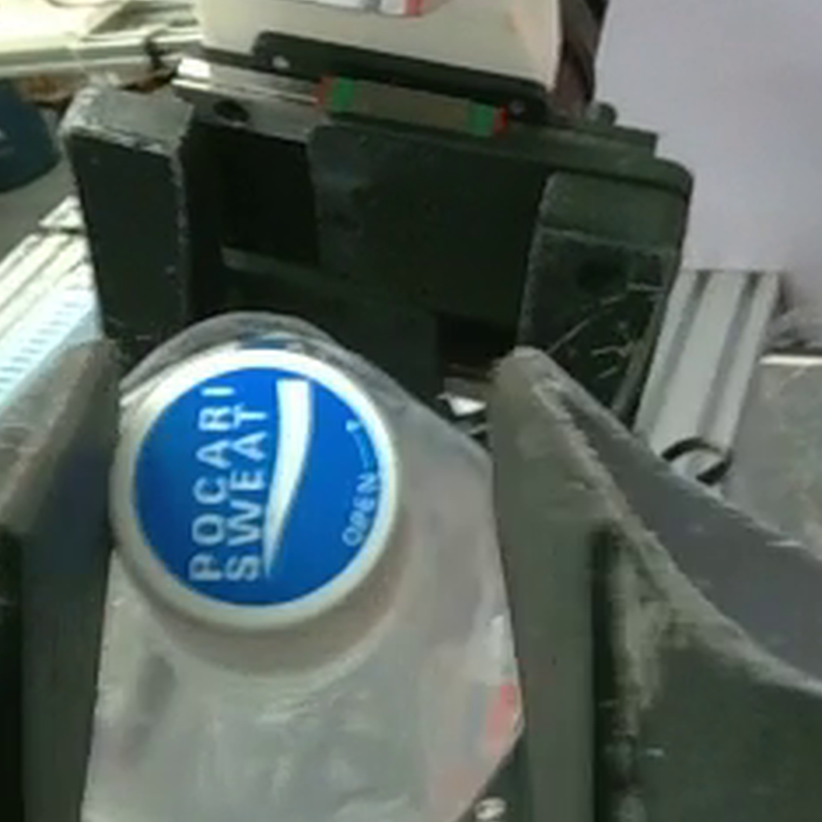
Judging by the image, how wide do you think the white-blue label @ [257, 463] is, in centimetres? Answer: The white-blue label @ [257, 463]: about 2.5 centimetres.
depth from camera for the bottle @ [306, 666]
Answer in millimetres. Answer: I'd estimate 132 millimetres.
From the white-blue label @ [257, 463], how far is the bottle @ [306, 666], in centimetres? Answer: I'd say 2.1 centimetres.
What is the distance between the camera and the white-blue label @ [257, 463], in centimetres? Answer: Close to 13.0 centimetres.
